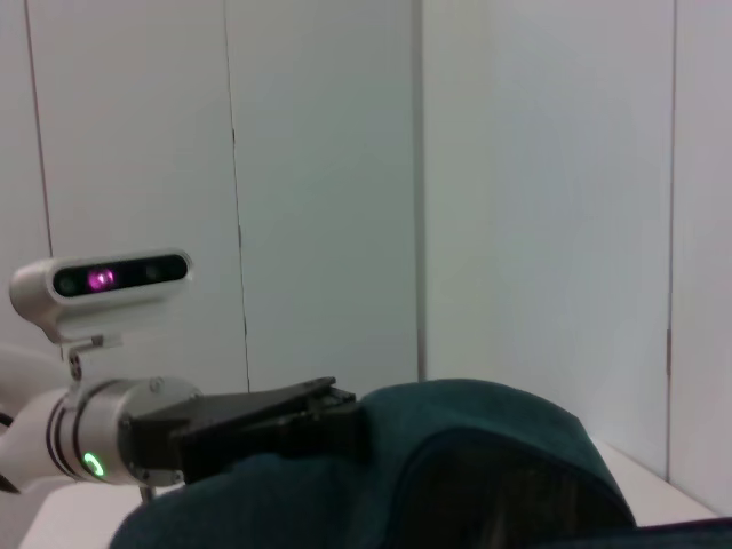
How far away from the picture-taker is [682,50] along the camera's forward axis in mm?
588

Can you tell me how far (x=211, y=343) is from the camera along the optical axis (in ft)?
4.565

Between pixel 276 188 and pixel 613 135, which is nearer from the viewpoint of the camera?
pixel 613 135

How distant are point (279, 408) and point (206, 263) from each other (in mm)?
1113

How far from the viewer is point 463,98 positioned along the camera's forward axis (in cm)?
109.0

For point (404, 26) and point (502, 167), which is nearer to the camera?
point (502, 167)

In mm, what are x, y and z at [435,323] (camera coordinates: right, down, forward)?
(119, 89, 1331)

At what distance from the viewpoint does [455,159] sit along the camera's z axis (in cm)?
114.8

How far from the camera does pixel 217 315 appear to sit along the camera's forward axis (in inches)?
54.28

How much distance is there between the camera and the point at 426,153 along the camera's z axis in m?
1.324

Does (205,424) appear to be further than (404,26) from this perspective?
No

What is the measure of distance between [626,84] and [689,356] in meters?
0.263

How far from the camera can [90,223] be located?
1.314 m

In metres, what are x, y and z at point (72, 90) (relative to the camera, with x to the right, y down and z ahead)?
(-0.542, -0.336, 1.261)

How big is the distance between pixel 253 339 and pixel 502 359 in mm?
591

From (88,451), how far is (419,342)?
111.1 cm

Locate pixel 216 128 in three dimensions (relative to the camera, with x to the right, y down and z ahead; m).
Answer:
(-0.293, -0.278, 1.300)

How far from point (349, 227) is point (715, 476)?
2.937 feet

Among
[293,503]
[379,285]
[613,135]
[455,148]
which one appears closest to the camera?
[293,503]

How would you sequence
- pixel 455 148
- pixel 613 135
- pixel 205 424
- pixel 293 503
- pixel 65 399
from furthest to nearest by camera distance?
pixel 455 148, pixel 613 135, pixel 65 399, pixel 205 424, pixel 293 503

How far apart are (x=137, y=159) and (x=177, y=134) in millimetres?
88

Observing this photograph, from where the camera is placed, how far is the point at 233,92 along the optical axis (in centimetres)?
129.0

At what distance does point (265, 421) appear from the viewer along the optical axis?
0.900ft
